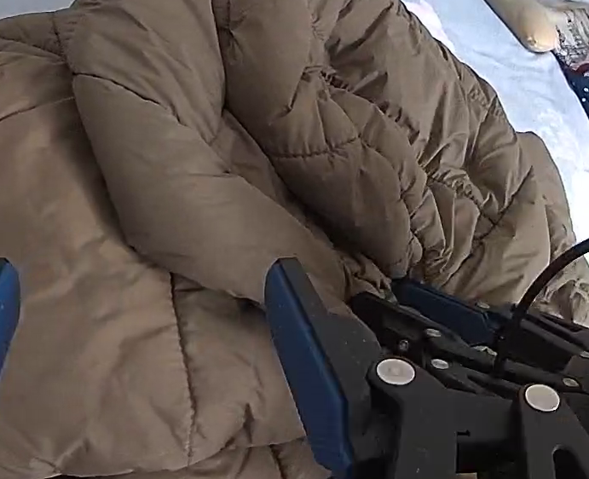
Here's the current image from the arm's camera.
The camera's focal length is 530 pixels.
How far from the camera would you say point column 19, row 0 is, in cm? 28.8 cm.
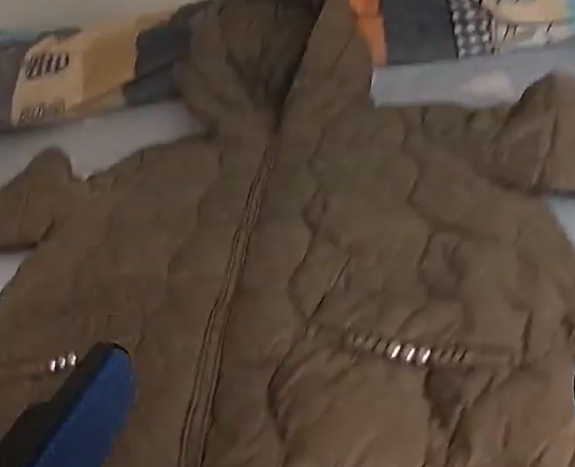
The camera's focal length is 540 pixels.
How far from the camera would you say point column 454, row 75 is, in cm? 85.2 cm.
